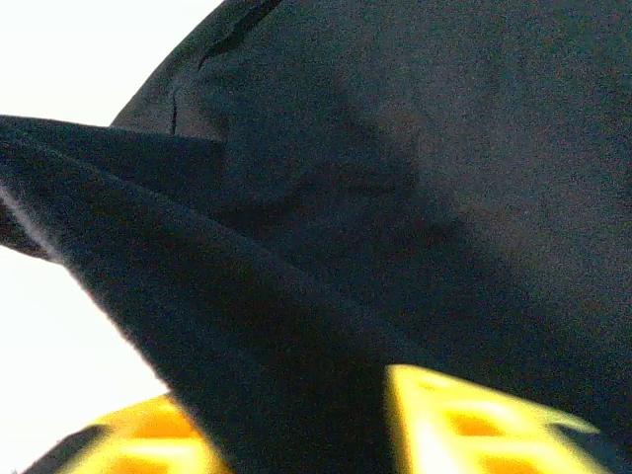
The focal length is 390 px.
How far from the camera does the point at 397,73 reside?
0.772 ft

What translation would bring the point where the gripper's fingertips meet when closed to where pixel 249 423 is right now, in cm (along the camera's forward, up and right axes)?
(-2.1, 0.1, -1.4)

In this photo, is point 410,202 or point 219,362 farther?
point 410,202

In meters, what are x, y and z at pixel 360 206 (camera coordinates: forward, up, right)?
(0.206, 0.018, 0.023)

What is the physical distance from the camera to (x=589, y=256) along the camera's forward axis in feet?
0.560

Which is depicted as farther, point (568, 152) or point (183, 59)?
point (183, 59)

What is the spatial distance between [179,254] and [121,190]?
0.021 m

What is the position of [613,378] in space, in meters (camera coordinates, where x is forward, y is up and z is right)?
(0.150, -0.054, 0.117)

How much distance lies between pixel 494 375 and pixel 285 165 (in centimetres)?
15.2

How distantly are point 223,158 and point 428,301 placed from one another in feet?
0.473

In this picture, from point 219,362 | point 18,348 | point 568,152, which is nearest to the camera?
point 219,362

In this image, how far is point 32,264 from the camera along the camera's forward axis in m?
0.256

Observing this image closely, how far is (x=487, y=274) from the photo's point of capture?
17.8 centimetres

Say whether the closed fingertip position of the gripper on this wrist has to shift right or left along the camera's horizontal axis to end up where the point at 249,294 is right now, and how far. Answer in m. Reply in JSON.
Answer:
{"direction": "left", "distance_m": 0.019}

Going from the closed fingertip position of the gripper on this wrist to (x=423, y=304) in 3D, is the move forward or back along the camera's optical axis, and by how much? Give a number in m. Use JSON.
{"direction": "forward", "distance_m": 0.086}

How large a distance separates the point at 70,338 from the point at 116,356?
0.120 feet

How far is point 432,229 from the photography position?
192 mm

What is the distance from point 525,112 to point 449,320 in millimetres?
121

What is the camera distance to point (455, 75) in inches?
8.85

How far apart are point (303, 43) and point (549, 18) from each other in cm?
14.8

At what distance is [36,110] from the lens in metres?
0.318

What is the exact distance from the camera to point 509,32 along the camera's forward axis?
226 mm

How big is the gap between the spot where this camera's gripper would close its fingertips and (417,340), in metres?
0.092

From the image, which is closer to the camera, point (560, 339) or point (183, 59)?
point (560, 339)

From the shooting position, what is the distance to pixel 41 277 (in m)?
0.248

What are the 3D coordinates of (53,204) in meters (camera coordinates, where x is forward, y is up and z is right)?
(0.078, 0.007, -0.054)

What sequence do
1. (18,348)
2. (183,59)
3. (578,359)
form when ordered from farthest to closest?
(183,59)
(18,348)
(578,359)
